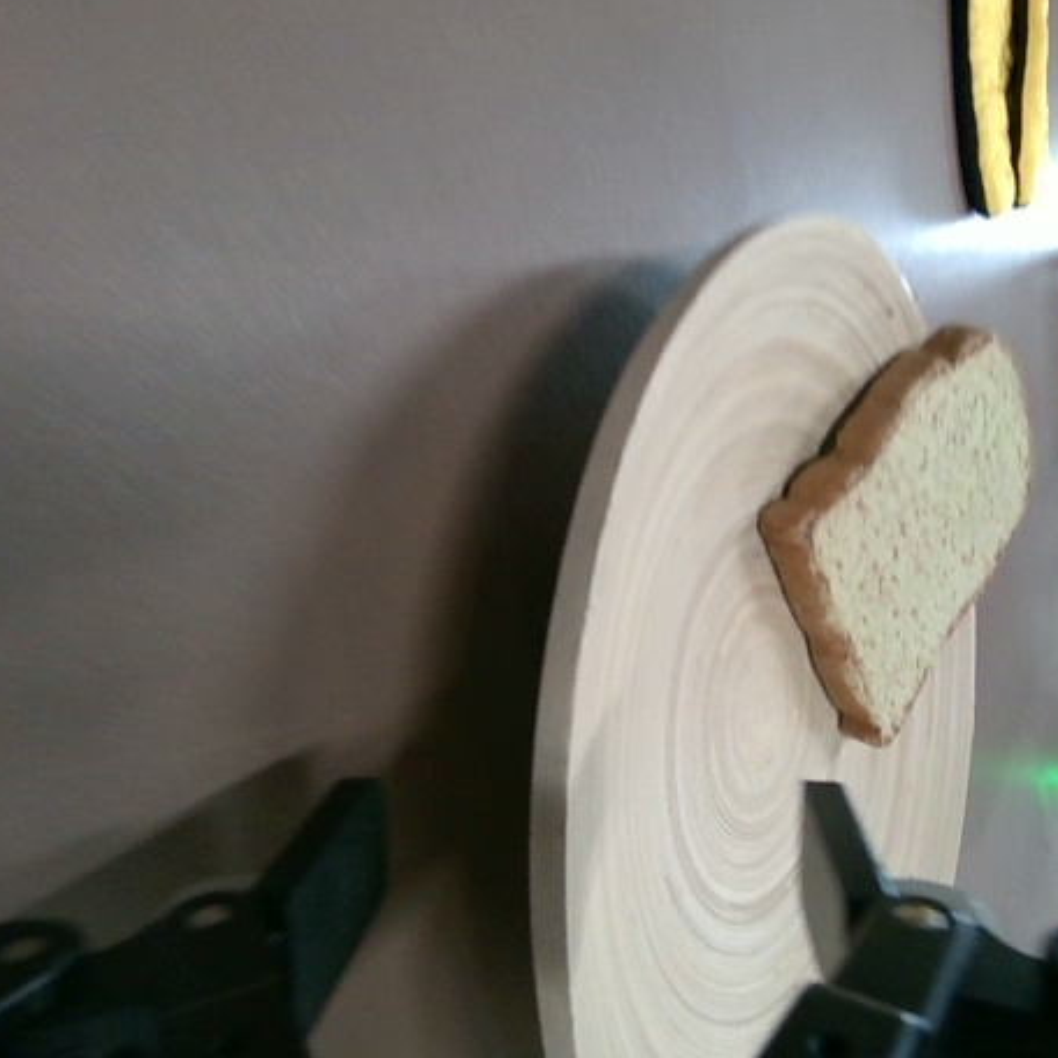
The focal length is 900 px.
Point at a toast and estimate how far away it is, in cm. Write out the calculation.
Position in the image: (912, 527)
Edge pixels: (810, 656), (995, 338)
Span in the image = √((995 − 810)² + (656 − 338)²) = 368 px
Physical span ≈ 14.2 cm
Distance from the camera = focal length × physical span ÷ span in the image = 900 × 14.2 ÷ 368 = 34.7 cm
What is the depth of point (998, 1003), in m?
0.102
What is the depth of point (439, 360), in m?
0.195
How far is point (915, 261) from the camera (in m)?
0.498
